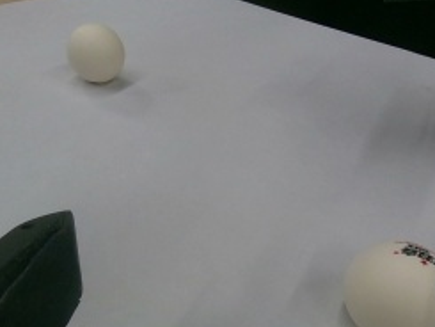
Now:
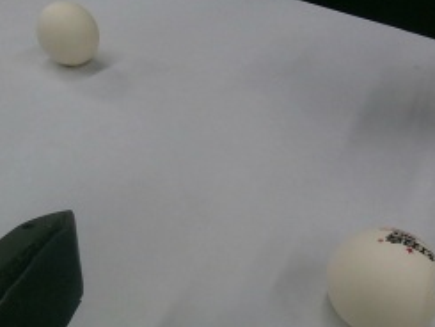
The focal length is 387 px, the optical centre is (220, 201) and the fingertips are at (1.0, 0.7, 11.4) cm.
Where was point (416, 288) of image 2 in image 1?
[430, 298]
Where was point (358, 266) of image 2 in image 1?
[375, 276]
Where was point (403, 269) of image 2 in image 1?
[418, 280]
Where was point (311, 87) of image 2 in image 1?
[326, 107]
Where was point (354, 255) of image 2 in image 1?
[369, 266]
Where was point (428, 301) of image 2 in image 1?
out of view
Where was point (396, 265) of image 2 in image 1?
[411, 276]
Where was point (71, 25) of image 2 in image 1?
[100, 46]
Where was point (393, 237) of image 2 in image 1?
[408, 249]
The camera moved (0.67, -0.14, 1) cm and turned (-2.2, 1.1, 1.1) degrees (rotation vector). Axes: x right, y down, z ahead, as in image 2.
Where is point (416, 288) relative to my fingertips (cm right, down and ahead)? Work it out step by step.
Same point in image 1: (430, 298)
Lens distortion: small
Corrected for the turn = (430, 298) rotated by (2.2, -1.1, -1.1) degrees = (420, 278)
Shift in y = 278 - 288 = -10 px
Pixels from centre = 278 - 201 = 77 px
Depth = (focal length * move down - pixels from centre * move ahead) / shift = (387 * (-0.14) - 77 * 1) / (-10) = (-54.18 - 77) / (-10) = -131.18 / (-10) = 13.1 cm
Right of the camera = (x - centre x) * depth / focal length = (416 - 220) * 13.1 / 387 = 6.6 cm
Down from the camera = (y - centre y) * depth / focal length = (288 - 201) * 13.1 / 387 = 2.9 cm
From the fingertips = (right, down, depth) - fingertips = (6.6, 2.9, 13.1) - (1.0, 0.7, 11.4) = (5.6, 2.2, 1.7) cm
Is that point where the fingertips would close? no
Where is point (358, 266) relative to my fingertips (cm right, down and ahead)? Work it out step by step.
Same point in image 1: (375, 276)
Lens distortion: small
Corrected for the turn = (375, 276) rotated by (2.2, -1.1, -1.1) degrees = (367, 257)
Shift in x = 367 - 358 = 9 px, too small to triangulate
Depth by eye ~ 13.3 cm
Right of the camera = (x - centre x) * depth / focal length = (358 - 220) * 13.3 / 387 = 4.7 cm
Down from the camera = (y - centre y) * depth / focal length = (266 - 201) * 13.3 / 387 = 2.2 cm
From the fingertips = (right, down, depth) - fingertips = (4.7, 2.2, 13.3) - (1.0, 0.7, 11.4) = (3.7, 1.5, 1.9) cm
Is that point where the fingertips would close? no
